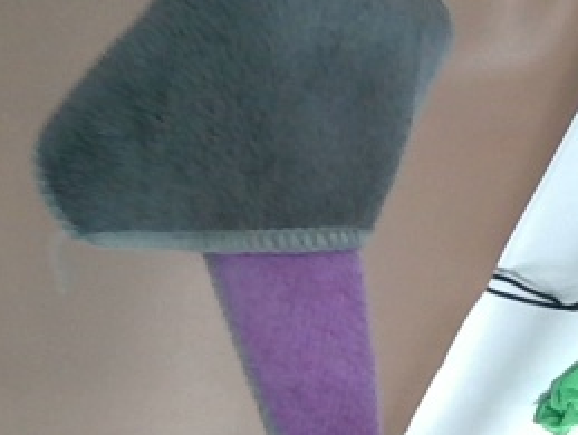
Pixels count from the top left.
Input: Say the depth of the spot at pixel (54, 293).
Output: Approximately 92.2 centimeters
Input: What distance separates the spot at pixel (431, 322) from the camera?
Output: Approximately 102.8 centimeters
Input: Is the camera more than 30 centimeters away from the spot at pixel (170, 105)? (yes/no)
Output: No
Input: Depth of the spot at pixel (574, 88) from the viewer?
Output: Approximately 74.1 centimeters
